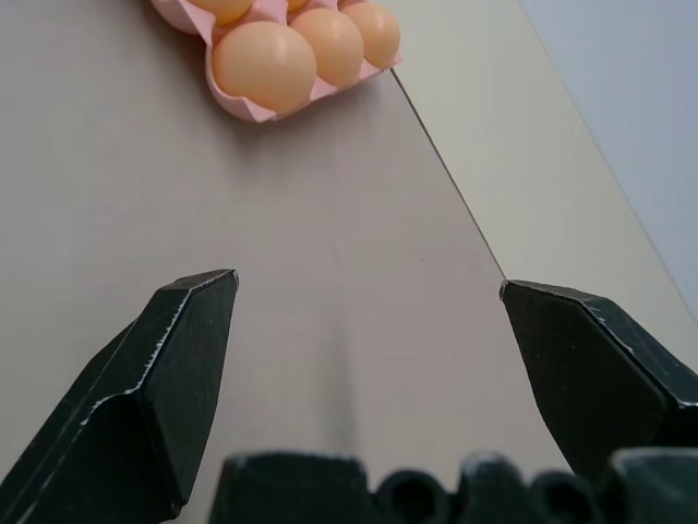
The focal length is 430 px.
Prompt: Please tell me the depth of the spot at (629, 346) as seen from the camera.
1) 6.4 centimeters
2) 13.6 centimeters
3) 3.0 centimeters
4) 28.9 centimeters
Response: 1) 6.4 centimeters

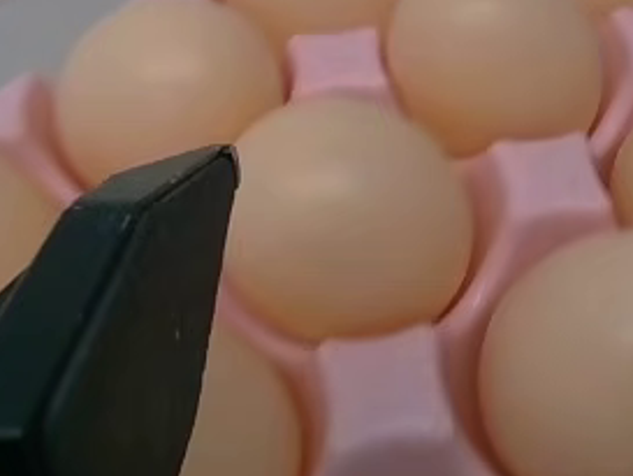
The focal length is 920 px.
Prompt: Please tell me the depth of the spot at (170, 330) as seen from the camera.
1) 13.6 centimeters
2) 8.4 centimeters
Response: 2) 8.4 centimeters

